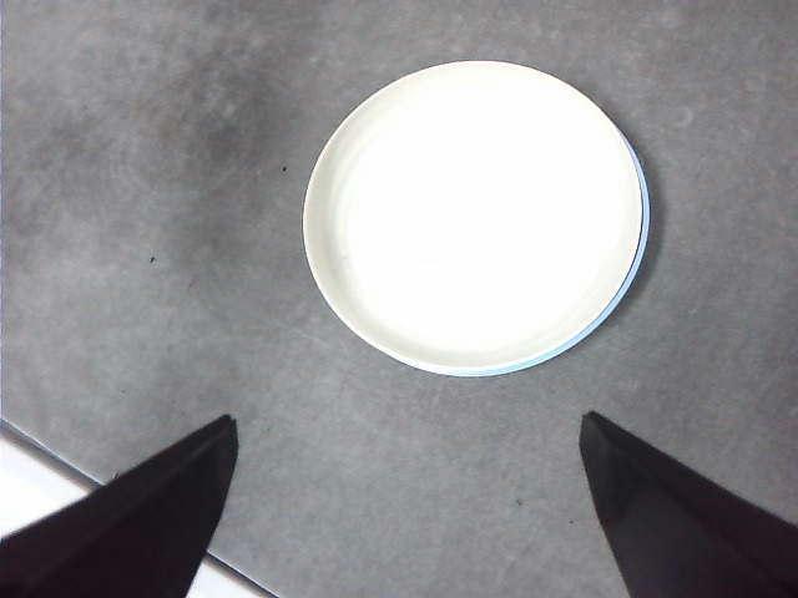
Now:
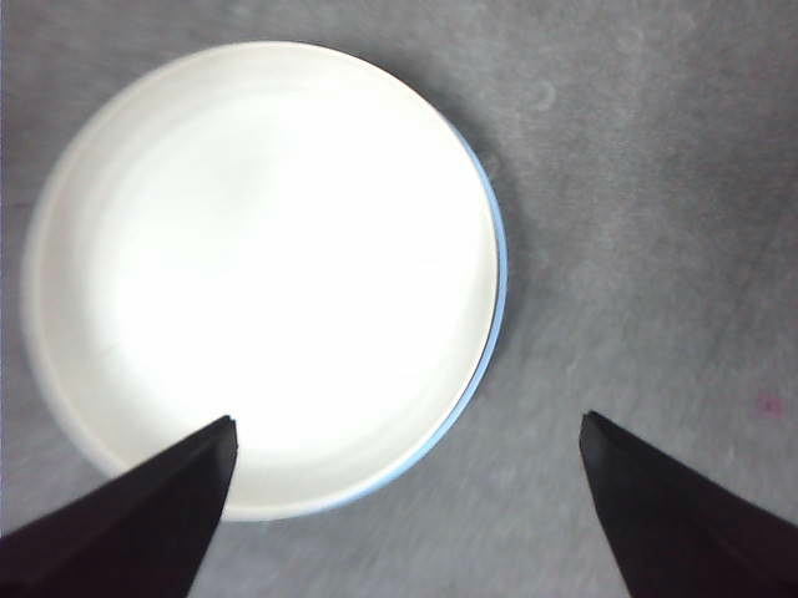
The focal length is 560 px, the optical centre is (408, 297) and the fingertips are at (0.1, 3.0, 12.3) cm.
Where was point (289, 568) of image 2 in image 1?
[451, 433]
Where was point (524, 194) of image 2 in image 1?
[662, 184]
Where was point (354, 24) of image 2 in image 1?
[540, 60]
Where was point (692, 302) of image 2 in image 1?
[794, 272]
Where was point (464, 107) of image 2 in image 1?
[619, 121]
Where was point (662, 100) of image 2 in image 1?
[779, 125]
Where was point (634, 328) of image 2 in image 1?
[745, 287]
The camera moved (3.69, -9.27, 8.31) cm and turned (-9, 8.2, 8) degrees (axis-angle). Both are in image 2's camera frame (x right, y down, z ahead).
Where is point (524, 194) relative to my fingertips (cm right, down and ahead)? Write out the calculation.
In image 1: (662, 184)
Lens distortion: small
Corrected for the turn = (662, 184) rotated by (9, -8.2, -8) degrees = (557, 68)
Parallax in y = 68 - 194 = -126 px
Pixels from centre = 68 - 297 = -229 px
Depth = (focal length × move down - pixels from centre × move ahead) / parallax = (560 × (-9.27) - (-229) × 8.31) / (-126) = (-5191.2 - (-1902.99)) / (-126) = -3288.21 / (-126) = 26.1 cm
Right of the camera = (x - centre x) × depth / focal length = (524 - 408) × 26.1 / 560 = 5.4 cm
Down from the camera = (y - centre y) × depth / focal length = (194 - 297) × 26.1 / 560 = -4.8 cm
From the fingertips = (right, down, depth) - fingertips = (5.4, -4.8, 26.1) - (0.1, 3.0, 12.3) = (5.3, -7.8, 13.8) cm
Would closing now pinch that exact spot? no
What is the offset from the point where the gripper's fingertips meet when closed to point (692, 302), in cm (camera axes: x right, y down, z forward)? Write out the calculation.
In image 1: (794, 272)
Lens distortion: small
Corrected for the turn = (794, 272) rotated by (9, -8.2, -8) degrees = (681, 143)
Parallax in y = 143 - 302 = -159 px
Pixels from centre = 143 - 297 = -154 px
Depth = (focal length × move down - pixels from centre × move ahead) / parallax = (560 × (-9.27) - (-154) × 8.31) / (-159) = (-5191.2 - (-1279.74)) / (-159) = -3911.46 / (-159) = 24.6 cm
Right of the camera ≈ 12.3 cm
Down from the camera ≈ 0.2 cm
From the fingertips = (right, down, depth) - fingertips = (12.3, 0.2, 24.6) - (0.1, 3.0, 12.3) = (12.2, -2.8, 12.3) cm
Would closing now pinch that exact spot? no
